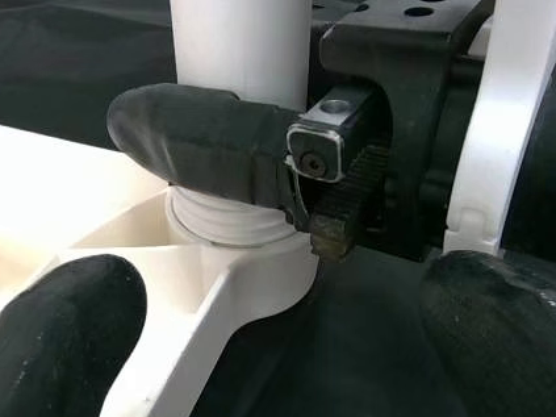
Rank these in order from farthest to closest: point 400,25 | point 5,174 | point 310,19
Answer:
point 5,174 > point 310,19 > point 400,25

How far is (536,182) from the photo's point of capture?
0.100 meters

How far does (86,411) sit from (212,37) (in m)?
0.099

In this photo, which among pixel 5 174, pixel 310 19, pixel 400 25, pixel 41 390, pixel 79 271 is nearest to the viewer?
pixel 41 390

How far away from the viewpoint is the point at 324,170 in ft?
0.361

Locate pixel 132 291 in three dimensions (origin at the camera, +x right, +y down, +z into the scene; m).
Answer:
(-0.026, 0.015, 0.093)

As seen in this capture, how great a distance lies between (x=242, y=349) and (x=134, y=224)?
0.060 m

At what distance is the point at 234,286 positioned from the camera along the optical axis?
17.3cm

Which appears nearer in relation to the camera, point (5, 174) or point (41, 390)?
point (41, 390)

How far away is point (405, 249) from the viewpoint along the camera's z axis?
125mm

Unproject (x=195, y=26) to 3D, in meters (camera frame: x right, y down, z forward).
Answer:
(-0.022, -0.047, 0.139)

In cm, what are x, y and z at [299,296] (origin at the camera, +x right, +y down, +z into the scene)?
(0.7, 3.2, 19.6)

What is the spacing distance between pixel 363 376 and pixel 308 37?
0.112m

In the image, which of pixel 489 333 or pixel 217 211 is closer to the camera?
pixel 489 333

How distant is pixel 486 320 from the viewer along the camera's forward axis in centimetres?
7.9

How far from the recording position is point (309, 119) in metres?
0.109

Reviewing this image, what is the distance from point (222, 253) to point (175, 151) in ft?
0.154

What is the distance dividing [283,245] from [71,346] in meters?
0.110

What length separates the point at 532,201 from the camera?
0.102 m

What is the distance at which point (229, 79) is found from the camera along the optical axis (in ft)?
0.467

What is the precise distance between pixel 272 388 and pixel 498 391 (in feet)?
0.382

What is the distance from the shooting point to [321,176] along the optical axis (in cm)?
11.2
